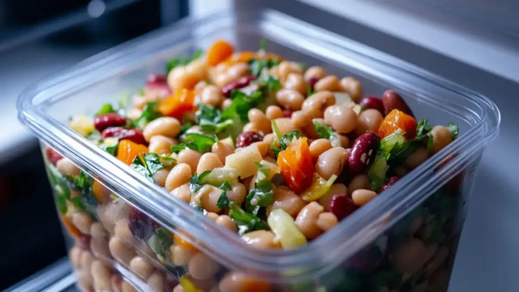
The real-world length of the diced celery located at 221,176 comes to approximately 0.4 inches.
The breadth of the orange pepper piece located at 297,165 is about 0.4 inches.
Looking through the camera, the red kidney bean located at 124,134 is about 11.4 inches away.
